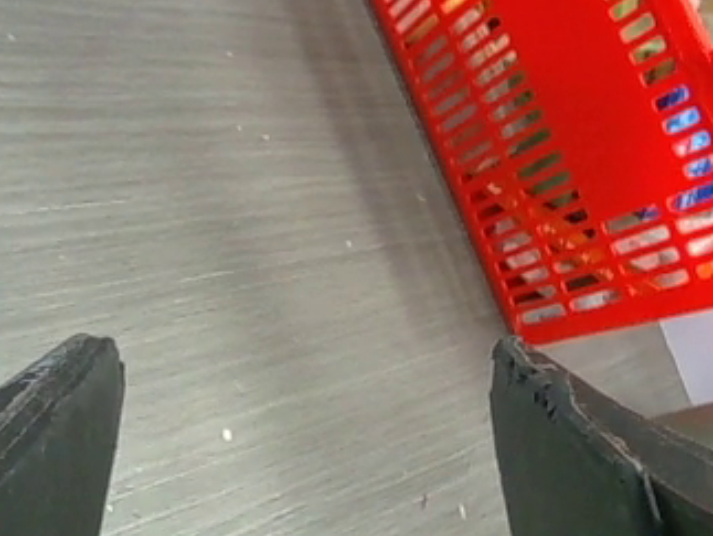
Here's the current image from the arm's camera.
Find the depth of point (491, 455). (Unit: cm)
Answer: 61.9 cm
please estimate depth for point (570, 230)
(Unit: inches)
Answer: 24.3 in
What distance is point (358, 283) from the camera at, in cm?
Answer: 58.9 cm
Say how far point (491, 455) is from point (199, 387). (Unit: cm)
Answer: 23.9 cm
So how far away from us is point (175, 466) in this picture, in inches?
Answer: 17.8 in
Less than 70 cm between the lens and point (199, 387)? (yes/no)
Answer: yes
